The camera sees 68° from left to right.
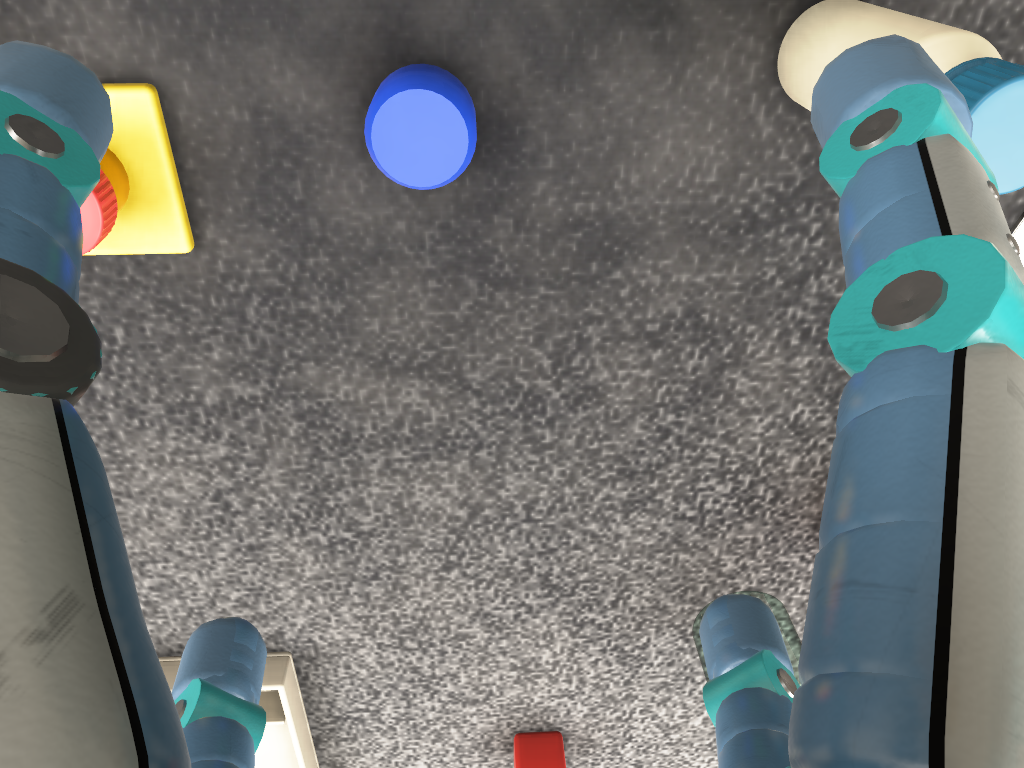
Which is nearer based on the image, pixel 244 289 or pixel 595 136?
pixel 595 136

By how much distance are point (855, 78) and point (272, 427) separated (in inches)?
12.60

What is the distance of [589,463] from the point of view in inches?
15.17

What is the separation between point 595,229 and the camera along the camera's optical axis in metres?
0.32

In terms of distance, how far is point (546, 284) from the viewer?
329mm

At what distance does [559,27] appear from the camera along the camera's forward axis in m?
0.27

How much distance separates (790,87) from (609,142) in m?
0.07

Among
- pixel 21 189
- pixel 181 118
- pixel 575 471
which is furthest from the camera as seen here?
pixel 575 471

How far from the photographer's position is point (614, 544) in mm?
418

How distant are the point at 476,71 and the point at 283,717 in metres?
0.38

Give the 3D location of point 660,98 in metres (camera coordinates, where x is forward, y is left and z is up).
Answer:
(0.289, -0.057, 0.109)

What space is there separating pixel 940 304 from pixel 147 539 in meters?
0.42

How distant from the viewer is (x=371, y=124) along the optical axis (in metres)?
0.26

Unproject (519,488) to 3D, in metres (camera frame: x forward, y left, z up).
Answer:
(0.392, -0.004, -0.054)

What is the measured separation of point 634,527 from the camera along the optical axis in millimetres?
412

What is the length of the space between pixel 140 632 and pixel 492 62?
10.45 inches

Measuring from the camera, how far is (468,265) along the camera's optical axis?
0.32 m

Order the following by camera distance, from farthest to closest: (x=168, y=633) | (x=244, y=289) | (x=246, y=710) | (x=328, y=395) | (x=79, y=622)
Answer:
(x=168, y=633) → (x=328, y=395) → (x=244, y=289) → (x=246, y=710) → (x=79, y=622)

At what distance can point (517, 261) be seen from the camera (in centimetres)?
32.2

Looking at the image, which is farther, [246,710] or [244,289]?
[244,289]

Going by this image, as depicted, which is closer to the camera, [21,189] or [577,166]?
[21,189]

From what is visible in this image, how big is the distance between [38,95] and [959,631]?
96 mm

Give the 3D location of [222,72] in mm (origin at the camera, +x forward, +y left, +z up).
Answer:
(276, 106, 114)
